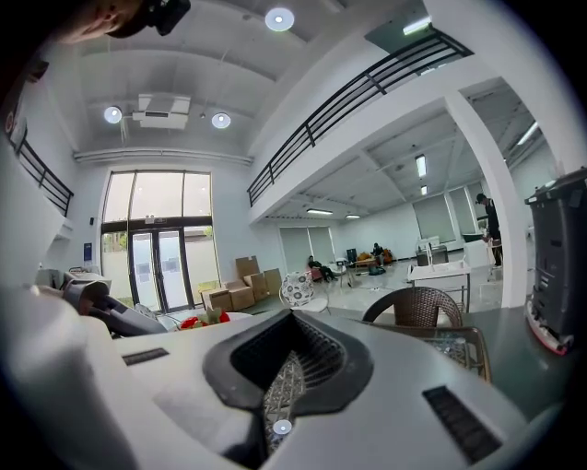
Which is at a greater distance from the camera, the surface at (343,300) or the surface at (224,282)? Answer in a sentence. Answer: It's the surface at (224,282).
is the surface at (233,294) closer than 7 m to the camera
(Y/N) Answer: Y
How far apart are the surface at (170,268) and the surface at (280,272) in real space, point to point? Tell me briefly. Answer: approx 3.3 m
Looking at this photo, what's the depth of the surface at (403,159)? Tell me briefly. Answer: Around 2.0 m.
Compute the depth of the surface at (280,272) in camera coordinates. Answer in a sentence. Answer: The camera is 4.6 m from the surface at (280,272).
